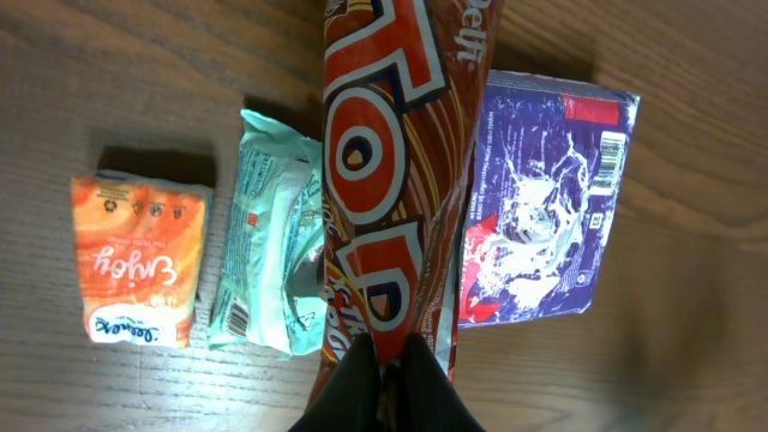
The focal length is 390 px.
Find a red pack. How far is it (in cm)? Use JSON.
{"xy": [409, 47], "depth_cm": 8.3}
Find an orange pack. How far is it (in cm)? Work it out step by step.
Position in the image: (139, 215)
Edge pixels: (132, 342), (141, 179)
Apparent size = sqrt((141 - 132)^2 + (342 - 179)^2) = 163 px
Physical size: about 7.3 cm
Depth = focal length * physical size / apparent size = 390 * 7.3 / 163 = 17.5 cm
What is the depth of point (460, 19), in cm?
8.5
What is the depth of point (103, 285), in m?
0.160
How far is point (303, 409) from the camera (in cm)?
25.1
